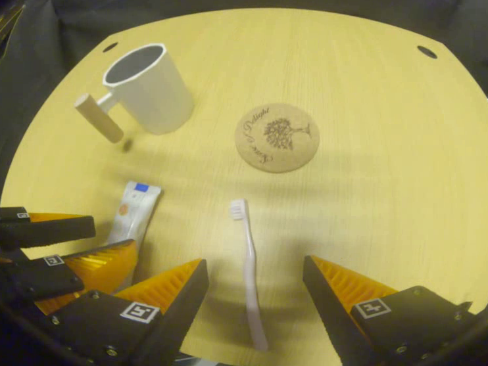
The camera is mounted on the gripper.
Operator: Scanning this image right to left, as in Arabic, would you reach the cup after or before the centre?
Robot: after
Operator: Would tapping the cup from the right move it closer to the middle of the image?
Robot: no
